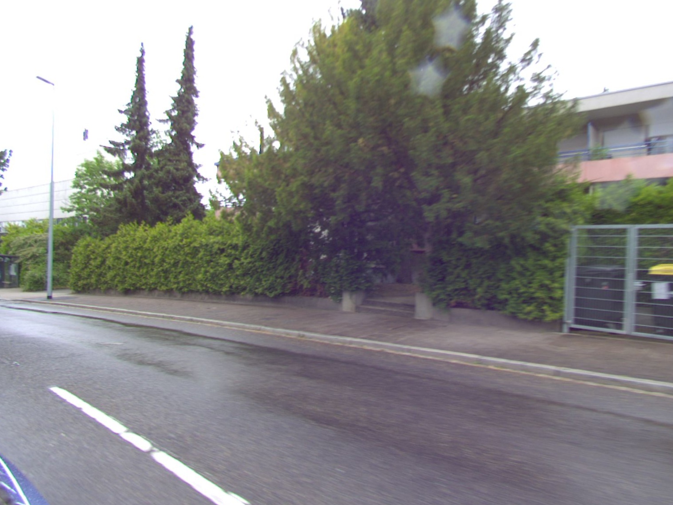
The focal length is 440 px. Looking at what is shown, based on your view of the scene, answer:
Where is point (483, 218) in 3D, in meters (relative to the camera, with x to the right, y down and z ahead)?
(3.05, -0.68, 9.09)

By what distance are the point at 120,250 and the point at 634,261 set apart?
20.9 metres

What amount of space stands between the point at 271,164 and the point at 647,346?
8.13 m

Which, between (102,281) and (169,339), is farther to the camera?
(102,281)

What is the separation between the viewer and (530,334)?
8562mm

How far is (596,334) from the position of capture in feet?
27.3

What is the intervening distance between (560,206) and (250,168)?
7.52 meters

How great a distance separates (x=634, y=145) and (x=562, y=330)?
1224 centimetres

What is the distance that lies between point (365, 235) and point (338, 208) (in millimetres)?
1840

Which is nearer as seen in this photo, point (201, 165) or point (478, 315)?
point (478, 315)

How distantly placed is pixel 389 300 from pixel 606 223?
5.77 meters

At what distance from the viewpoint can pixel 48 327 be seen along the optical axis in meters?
11.7

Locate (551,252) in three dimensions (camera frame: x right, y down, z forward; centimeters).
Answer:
(436, -1, 876)

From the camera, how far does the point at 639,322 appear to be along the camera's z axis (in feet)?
30.0

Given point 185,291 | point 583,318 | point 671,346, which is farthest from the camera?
point 185,291

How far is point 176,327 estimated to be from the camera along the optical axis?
1138cm

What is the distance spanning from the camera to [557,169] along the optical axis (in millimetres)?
7746

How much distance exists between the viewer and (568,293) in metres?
8.68

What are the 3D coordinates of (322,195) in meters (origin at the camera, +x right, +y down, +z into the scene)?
(-0.34, -1.35, 10.90)

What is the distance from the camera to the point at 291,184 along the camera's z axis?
979cm

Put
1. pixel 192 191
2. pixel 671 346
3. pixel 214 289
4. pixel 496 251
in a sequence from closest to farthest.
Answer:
1. pixel 671 346
2. pixel 496 251
3. pixel 214 289
4. pixel 192 191

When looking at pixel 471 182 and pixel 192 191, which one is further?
pixel 192 191

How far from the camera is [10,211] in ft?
221
